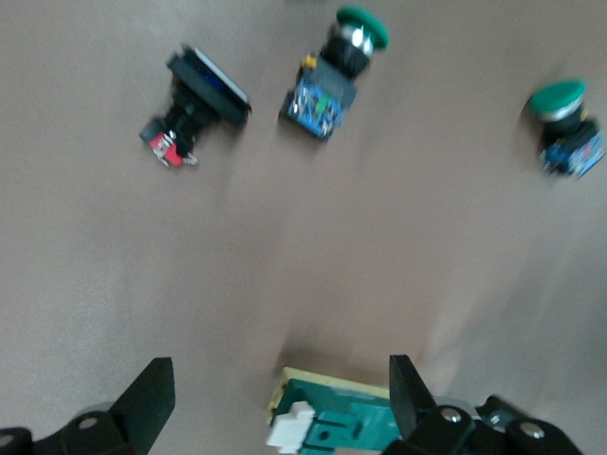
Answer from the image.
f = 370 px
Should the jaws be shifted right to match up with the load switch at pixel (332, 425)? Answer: Yep.
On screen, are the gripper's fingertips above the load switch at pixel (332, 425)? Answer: Yep.
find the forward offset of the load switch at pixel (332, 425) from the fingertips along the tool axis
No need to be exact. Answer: 4 inches.
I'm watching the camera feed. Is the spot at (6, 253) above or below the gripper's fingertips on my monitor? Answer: Above.
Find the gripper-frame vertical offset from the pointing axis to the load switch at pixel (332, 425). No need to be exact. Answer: Down: 4 inches.
